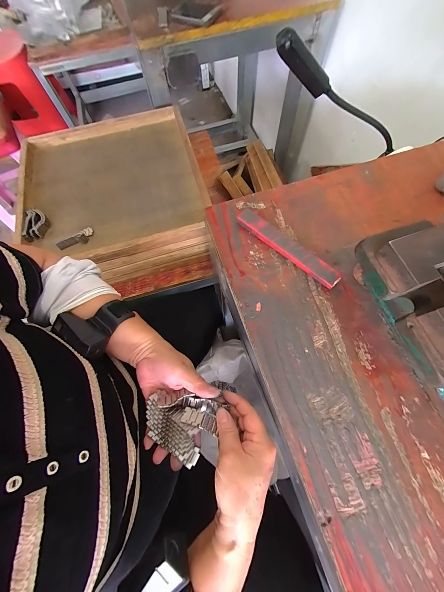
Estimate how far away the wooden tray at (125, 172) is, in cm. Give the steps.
Endpoints: (15, 228), (203, 181)
Actual span ≈ 44.5 cm
Apparent span = √((203 - 15)² + (228 - 181)²) = 194 px
Focal length ≈ 230 px
Distance = focal length · actual span / apparent span = 230 · 44.5 / 194 = 52.8 cm
